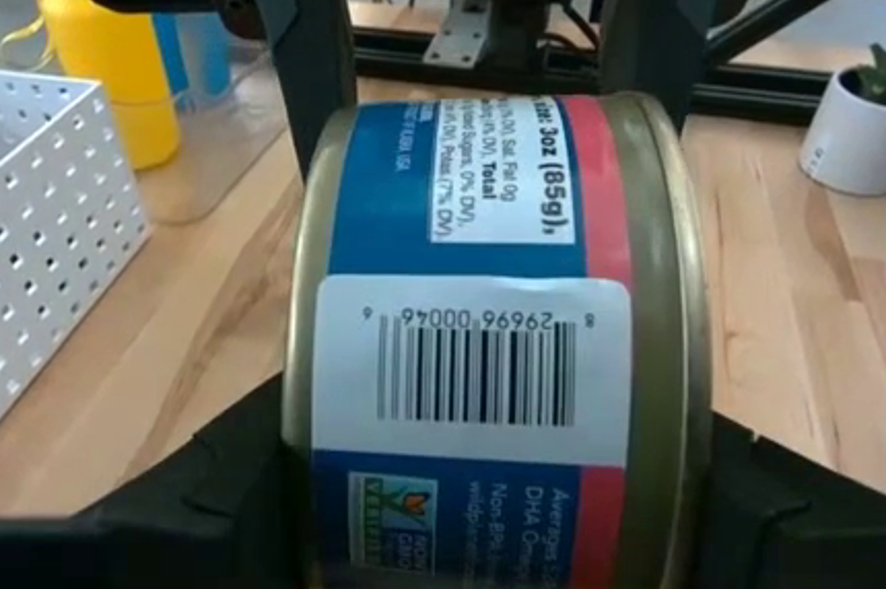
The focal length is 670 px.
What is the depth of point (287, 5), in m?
0.112
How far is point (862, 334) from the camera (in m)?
0.406
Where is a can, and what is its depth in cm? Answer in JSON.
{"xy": [499, 400], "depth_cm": 7.0}
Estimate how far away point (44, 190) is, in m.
0.373
